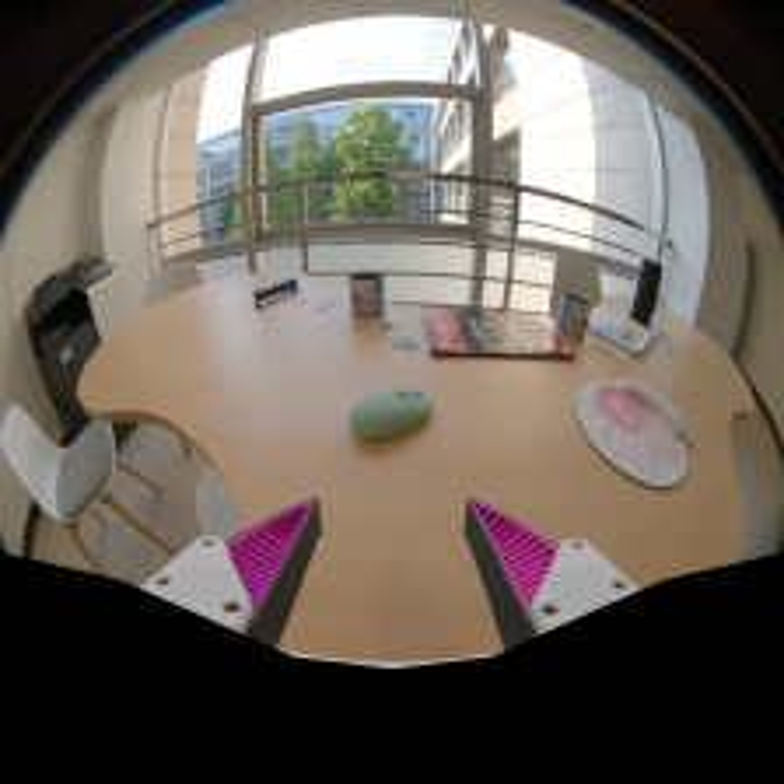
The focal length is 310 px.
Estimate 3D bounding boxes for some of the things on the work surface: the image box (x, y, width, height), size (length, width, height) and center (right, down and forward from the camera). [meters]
1. green computer mouse: [350, 388, 84, 53]; [0.089, 0.044, 0.031]; [-0.001, 0.028, 0.348] m

